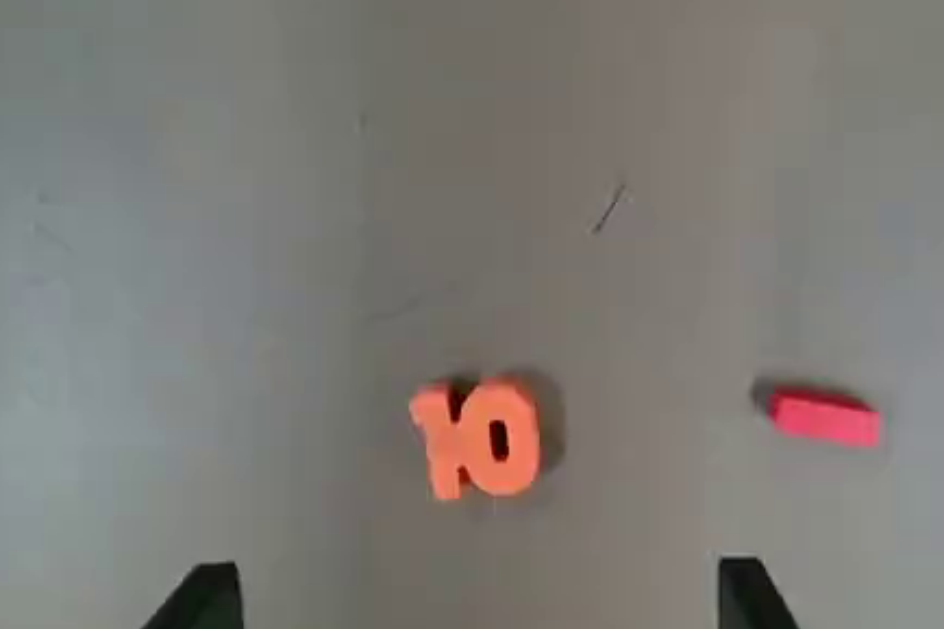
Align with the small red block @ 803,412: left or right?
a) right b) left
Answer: a
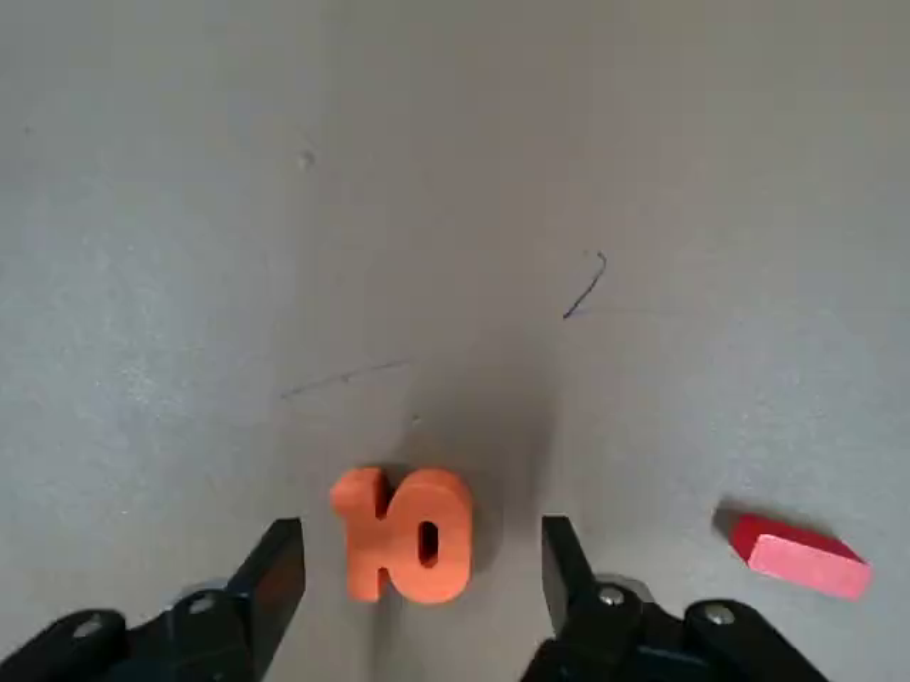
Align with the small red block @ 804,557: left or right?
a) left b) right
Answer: b
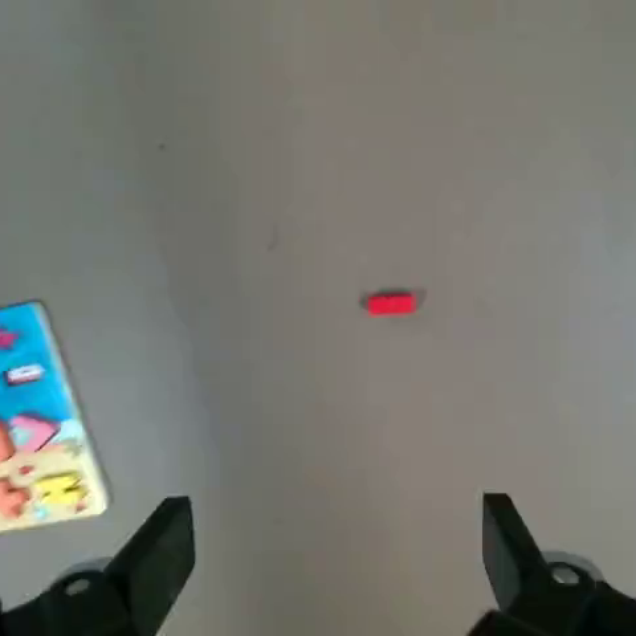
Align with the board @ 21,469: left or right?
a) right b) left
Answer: b
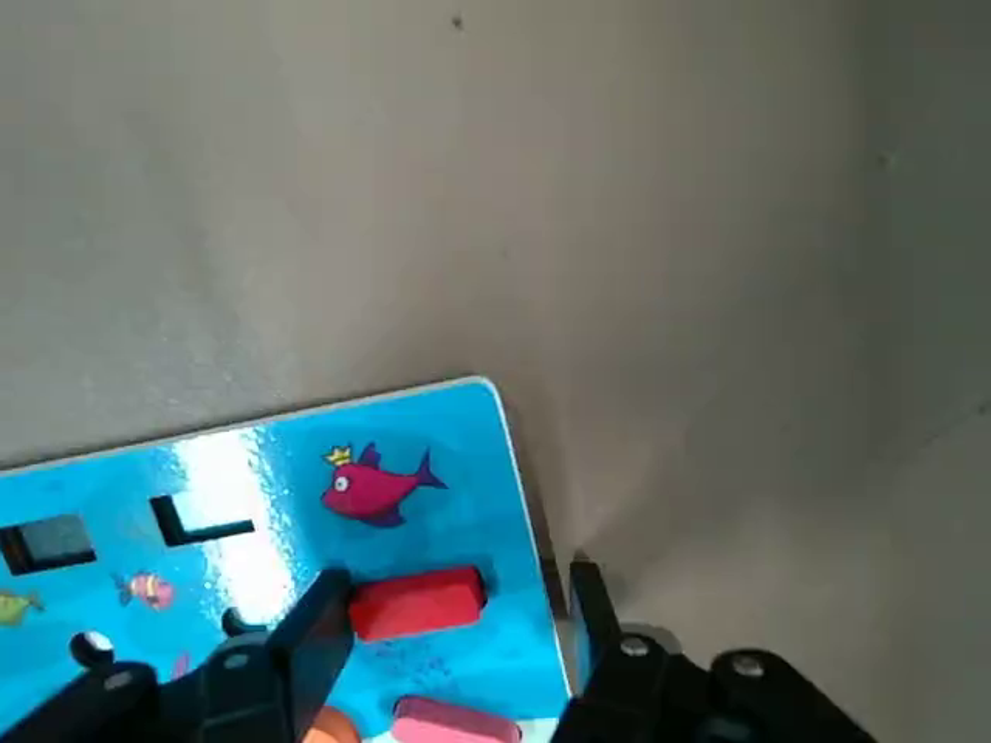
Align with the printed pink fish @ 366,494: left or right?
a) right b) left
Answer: b
